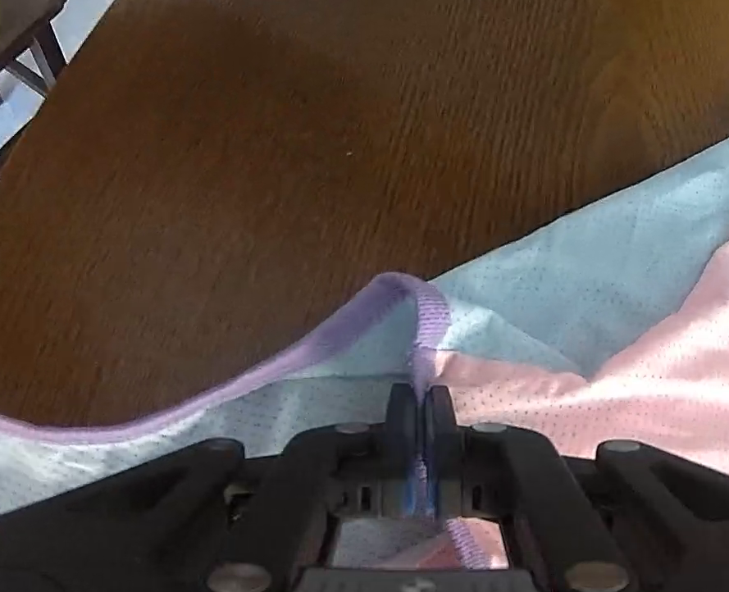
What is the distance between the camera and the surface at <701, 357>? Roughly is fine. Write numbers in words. One hundred eighty-four millimetres.
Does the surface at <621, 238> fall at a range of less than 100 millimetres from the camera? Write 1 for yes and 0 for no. 0
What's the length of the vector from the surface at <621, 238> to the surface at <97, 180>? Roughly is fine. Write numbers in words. One hundred eighty-two millimetres.
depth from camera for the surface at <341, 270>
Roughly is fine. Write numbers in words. One hundred ninety-one millimetres.
